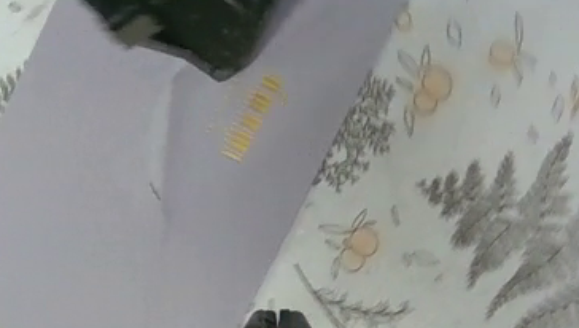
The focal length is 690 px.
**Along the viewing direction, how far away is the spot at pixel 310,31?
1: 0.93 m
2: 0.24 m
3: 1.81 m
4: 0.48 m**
2

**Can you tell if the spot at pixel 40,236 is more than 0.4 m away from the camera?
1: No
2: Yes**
1

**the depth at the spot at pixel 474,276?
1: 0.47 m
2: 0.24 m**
2

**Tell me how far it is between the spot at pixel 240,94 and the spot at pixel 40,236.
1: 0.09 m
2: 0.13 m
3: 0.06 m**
1

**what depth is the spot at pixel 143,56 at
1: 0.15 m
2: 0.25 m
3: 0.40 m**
2

